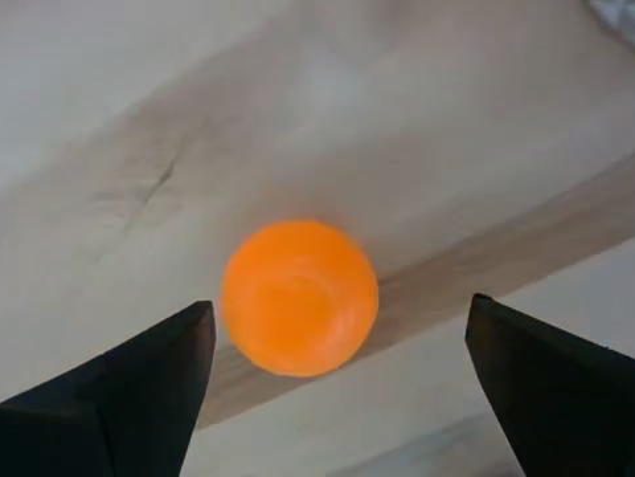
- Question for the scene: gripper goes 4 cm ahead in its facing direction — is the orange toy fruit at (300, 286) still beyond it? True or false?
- False.
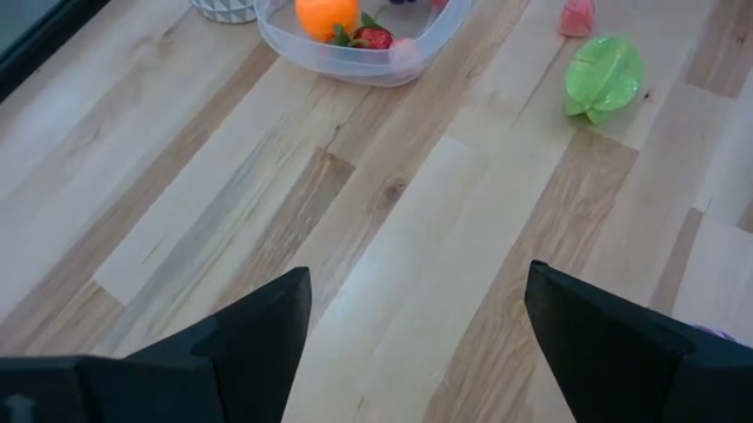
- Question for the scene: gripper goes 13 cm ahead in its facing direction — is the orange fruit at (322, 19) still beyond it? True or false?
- True.
